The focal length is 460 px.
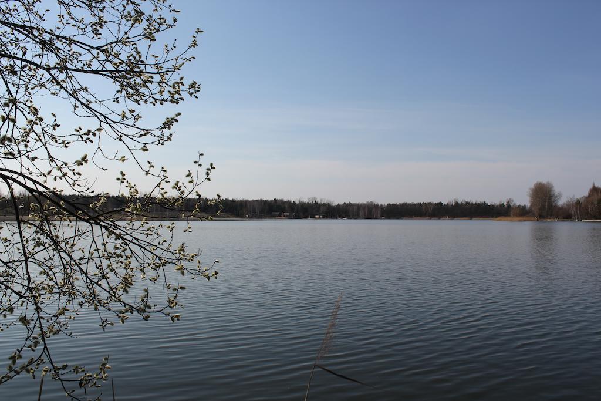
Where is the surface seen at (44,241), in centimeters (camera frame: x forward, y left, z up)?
(563, 314, -50)

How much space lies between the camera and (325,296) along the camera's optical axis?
17625 mm

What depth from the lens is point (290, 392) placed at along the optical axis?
8742mm

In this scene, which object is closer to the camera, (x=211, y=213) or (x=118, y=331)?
(x=211, y=213)

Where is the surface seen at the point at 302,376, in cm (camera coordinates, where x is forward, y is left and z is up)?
(957, -4, -366)

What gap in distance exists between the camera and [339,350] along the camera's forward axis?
11.2 m

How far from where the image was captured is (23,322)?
4.76m

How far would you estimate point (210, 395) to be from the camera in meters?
8.65

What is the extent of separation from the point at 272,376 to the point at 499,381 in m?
4.59

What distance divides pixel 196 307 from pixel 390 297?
707 cm

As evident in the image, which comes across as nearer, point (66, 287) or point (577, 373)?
point (66, 287)

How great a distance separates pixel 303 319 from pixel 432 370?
5120 mm

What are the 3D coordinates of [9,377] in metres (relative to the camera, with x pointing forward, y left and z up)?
(5.21, 3.30, -2.00)

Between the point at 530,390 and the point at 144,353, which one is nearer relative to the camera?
the point at 530,390

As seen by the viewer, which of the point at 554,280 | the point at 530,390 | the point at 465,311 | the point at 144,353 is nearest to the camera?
the point at 530,390

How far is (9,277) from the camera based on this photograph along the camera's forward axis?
5.75 metres

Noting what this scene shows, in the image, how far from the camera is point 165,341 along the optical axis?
1185 centimetres

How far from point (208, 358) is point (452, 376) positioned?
5.38m

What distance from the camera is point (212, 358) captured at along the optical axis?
416 inches

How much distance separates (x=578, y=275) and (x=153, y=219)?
78.3 ft

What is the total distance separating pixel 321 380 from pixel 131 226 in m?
5.83

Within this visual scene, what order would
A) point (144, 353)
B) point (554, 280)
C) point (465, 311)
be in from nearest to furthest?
point (144, 353), point (465, 311), point (554, 280)

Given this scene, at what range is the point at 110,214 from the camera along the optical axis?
16.7 ft
